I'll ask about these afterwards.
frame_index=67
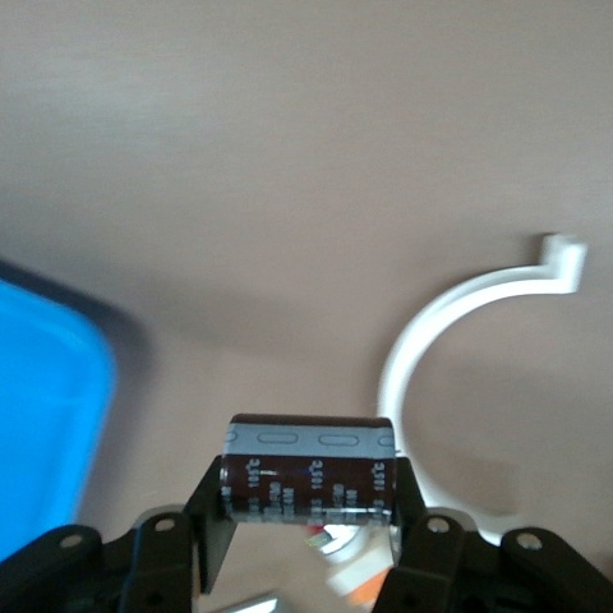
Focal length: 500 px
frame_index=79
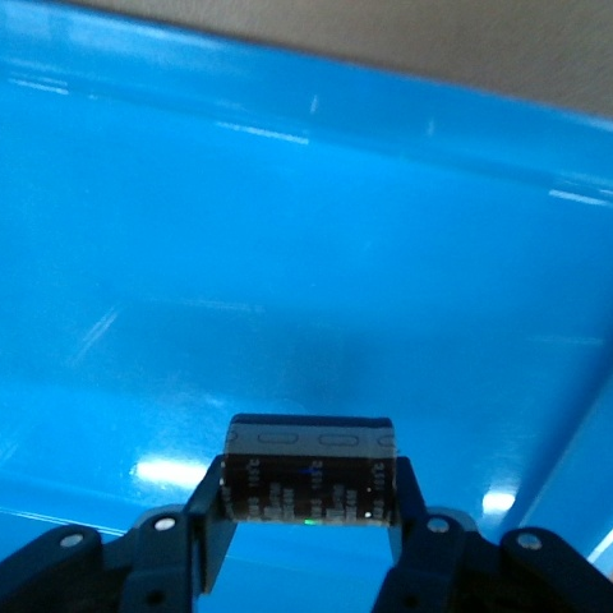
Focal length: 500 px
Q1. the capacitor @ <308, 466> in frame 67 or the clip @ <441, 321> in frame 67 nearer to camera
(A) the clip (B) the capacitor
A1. (B)

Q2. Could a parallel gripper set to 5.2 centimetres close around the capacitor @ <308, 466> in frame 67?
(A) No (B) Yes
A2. (B)

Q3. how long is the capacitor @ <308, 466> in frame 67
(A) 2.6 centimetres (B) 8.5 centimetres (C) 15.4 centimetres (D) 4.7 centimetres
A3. (D)

